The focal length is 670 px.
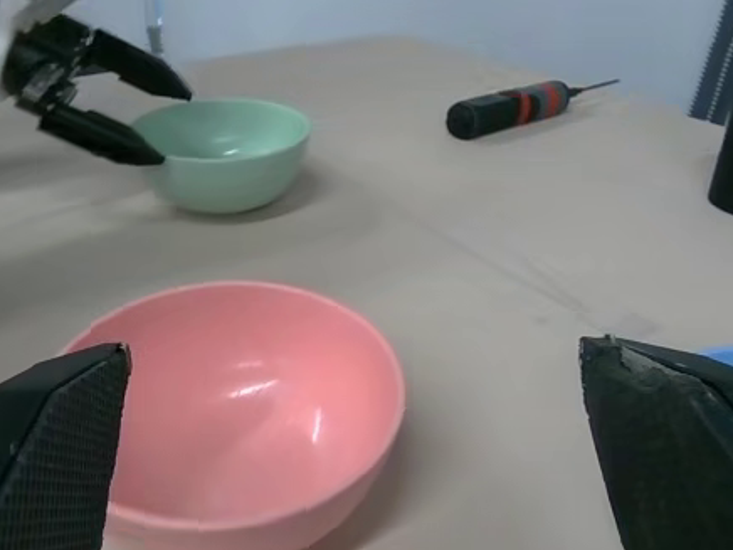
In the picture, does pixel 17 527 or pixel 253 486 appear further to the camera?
pixel 253 486

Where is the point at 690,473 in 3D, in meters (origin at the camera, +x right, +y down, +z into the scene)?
(0.035, 0.022, 0.076)

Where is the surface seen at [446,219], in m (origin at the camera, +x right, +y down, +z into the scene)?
(0.055, -0.039, 0.473)

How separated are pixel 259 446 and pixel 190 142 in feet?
0.943

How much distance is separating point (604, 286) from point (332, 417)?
20.9cm

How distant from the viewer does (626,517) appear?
0.295ft

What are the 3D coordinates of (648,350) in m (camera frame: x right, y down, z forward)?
(0.037, 0.010, 0.090)

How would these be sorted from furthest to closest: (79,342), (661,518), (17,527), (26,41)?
(26,41)
(79,342)
(661,518)
(17,527)

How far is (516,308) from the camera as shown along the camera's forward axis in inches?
15.21

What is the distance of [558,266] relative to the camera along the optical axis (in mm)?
429

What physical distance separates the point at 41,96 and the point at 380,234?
226 mm

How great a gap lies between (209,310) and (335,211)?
0.203 meters

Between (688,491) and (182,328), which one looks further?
(182,328)

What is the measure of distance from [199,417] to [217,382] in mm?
19

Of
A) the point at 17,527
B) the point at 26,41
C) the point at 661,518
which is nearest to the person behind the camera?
the point at 17,527

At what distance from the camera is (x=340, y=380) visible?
29.0 centimetres

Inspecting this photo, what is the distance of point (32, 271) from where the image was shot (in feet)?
1.247

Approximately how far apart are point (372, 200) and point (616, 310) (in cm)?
18.4

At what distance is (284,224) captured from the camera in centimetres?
44.9

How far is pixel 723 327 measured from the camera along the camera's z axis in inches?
15.17

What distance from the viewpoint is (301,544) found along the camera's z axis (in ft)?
0.679

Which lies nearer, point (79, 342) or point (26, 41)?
point (79, 342)

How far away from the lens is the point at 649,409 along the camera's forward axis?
0.277 ft
